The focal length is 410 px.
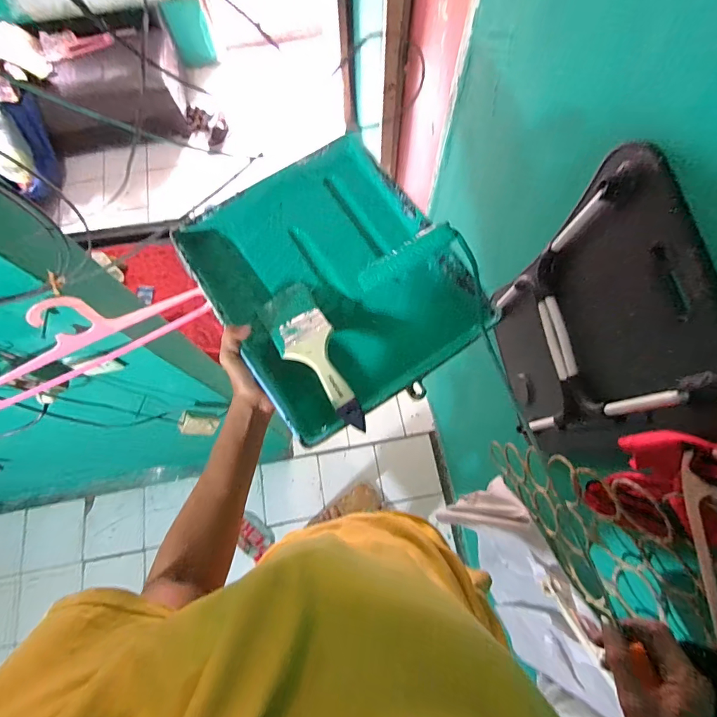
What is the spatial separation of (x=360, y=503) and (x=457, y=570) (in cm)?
96.1

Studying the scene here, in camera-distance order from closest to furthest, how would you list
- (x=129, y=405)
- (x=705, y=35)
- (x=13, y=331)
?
(x=705, y=35) < (x=13, y=331) < (x=129, y=405)

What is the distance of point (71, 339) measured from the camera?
64.9 cm

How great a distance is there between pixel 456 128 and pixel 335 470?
5.473 feet

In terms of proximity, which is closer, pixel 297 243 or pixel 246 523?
pixel 297 243

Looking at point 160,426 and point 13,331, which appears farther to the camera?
point 160,426

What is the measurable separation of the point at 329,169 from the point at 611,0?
1.426ft

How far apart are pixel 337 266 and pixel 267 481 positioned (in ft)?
6.00

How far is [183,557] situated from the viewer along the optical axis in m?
0.41

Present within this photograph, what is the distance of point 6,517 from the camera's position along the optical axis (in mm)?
2134

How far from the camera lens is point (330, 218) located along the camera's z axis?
22.57 inches

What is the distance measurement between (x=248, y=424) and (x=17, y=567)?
8.320 ft

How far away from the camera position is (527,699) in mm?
248

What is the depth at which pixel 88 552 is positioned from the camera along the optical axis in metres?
2.15

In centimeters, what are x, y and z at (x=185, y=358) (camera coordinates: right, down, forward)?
(-48.1, 0.1, 113.0)

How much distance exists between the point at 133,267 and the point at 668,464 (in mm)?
1504

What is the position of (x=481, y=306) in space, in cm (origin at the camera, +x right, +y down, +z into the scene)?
(15.4, -6.6, 51.0)

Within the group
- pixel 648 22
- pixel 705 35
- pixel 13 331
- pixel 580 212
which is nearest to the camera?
pixel 705 35

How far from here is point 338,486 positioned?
215.5cm

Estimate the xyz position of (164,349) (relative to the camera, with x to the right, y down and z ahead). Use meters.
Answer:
(-0.518, -0.023, 1.085)

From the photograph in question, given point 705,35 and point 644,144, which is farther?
point 644,144

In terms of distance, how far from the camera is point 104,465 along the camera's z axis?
2180mm

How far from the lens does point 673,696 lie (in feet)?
1.14
